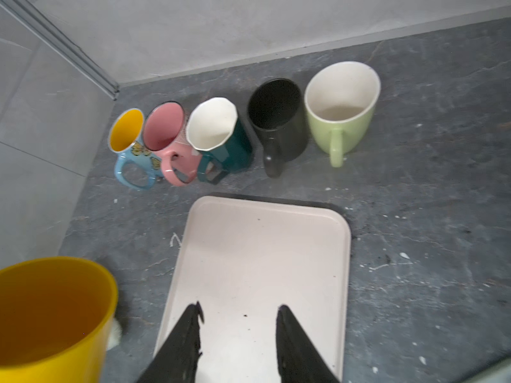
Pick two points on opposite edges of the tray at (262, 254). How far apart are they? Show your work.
Real size ≈ 27.5 cm
Opposite edges: (170, 286), (346, 300)
Apparent size = sqrt((346 - 170)^2 + (300 - 286)^2) = 177 px
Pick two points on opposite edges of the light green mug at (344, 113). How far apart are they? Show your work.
Real size ≈ 8.3 cm
Opposite edges: (304, 99), (369, 122)
Apparent size = sqrt((369 - 304)^2 + (122 - 99)^2) = 69 px
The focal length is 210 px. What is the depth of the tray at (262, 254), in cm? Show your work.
Distance = focal length * real size / apparent size = 210 * 27.5 / 177 = 32.6 cm
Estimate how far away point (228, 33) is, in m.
0.461
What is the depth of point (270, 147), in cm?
30.3
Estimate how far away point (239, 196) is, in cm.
38.9
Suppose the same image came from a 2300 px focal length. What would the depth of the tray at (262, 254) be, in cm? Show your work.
Distance = focal length * real size / apparent size = 2300 * 27.5 / 177 = 357.3 cm
